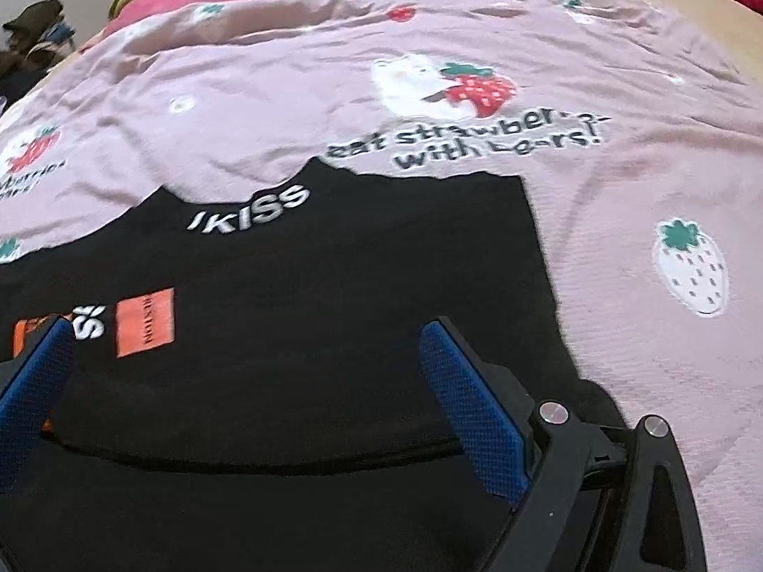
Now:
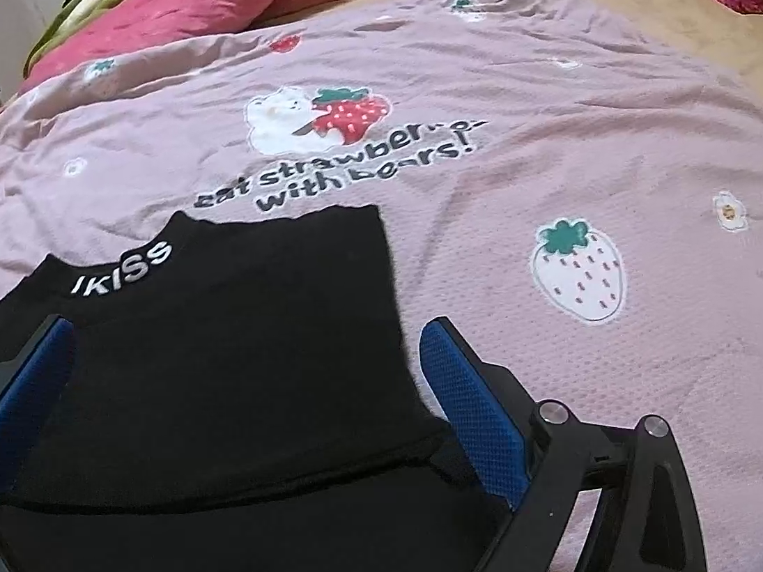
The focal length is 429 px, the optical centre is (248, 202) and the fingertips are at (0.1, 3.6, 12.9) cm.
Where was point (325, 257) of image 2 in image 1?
[477, 219]
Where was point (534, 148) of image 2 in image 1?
[654, 150]
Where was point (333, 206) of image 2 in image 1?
[479, 172]
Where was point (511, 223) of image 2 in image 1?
[638, 214]
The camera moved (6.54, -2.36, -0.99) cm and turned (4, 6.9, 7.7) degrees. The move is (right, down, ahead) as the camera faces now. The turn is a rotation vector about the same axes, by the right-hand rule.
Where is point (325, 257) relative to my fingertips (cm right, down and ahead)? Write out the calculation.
In image 1: (477, 219)
Lens distortion: too large to triangulate
Estimated depth ≈ 25.7 cm
Right of the camera = (x - centre x) × depth / focal length = (325 - 248) × 25.7 / 429 = 4.6 cm
Down from the camera = (y - centre y) × depth / focal length = (257 - 202) × 25.7 / 429 = 3.3 cm
Offset = (right, down, depth) - fingertips = (4.6, 3.3, 25.7) - (0.1, 3.6, 12.9) = (4.5, -0.3, 12.8) cm
Would the fingertips close on that exact spot? no
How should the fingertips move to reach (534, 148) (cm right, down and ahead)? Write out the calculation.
In image 1: (654, 150)
Lens distortion: too large to triangulate
Estimated depth ≈ 26.5 cm
Right of the camera ≈ 21.3 cm
Down from the camera ≈ -4.1 cm
Offset = (right, down, depth) - fingertips = (21.3, -4.1, 26.5) - (0.1, 3.6, 12.9) = (21.2, -7.7, 13.6) cm
Would the fingertips close on that exact spot? no
